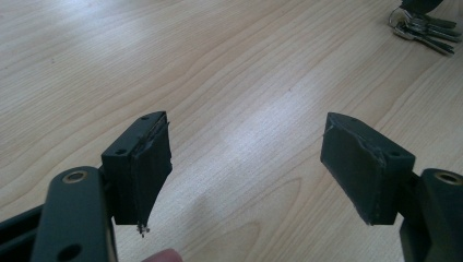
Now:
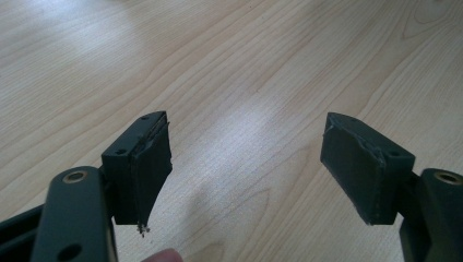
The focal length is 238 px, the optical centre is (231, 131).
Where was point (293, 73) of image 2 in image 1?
[322, 75]
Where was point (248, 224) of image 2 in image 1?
[281, 208]
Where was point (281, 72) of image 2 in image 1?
[311, 74]
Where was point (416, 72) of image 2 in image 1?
[439, 81]
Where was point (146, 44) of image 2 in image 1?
[186, 40]
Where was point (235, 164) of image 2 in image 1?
[269, 154]
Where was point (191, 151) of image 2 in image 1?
[229, 140]
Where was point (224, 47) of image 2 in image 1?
[258, 47]
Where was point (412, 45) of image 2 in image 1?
[435, 56]
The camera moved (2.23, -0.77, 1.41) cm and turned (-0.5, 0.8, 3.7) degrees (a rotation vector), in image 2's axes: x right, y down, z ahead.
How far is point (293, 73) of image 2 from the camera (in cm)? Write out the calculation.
In image 1: (322, 75)
Lens distortion: small
With the camera's turn undone = (322, 75) rotated by (0.5, -0.8, -3.7) degrees = (315, 67)
Disparity in x = 315 − 293 = 22 px
Pixels from centre = 315 − 231 = 84 px
Depth = (focal length × move right − pixels from centre × move ahead) / disparity = (238 × 2.23 − 84 × 1.41) / 22 = (530.74 − 118.44) / 22 = 412.3 / 22 = 18.7 cm
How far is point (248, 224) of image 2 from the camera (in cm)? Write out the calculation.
In image 1: (281, 208)
Lens distortion: small
With the camera's turn undone = (281, 208) rotated by (0.5, -0.8, -3.7) degrees = (282, 202)
Disparity in x = 282 − 248 = 34 px
Pixels from centre = 282 − 231 = 51 px
Depth = (focal length × move right − pixels from centre × move ahead) / disparity = (238 × 2.23 − 51 × 1.41) / 34 = (530.74 − 71.91) / 34 = 458.83 / 34 = 13.5 cm
